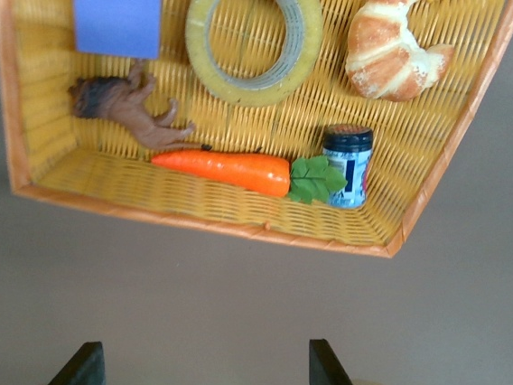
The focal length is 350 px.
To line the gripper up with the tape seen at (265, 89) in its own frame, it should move 4 cm right and 15 cm up.
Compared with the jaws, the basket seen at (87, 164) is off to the left.
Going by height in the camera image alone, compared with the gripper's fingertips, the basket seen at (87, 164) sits higher.
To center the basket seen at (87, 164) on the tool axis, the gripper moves 13 cm left and 9 cm up.
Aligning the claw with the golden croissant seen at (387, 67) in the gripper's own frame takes 15 cm right and 17 cm up.
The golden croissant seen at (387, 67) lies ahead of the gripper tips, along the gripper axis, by 16 cm.
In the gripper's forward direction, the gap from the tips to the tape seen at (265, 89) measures 16 cm.
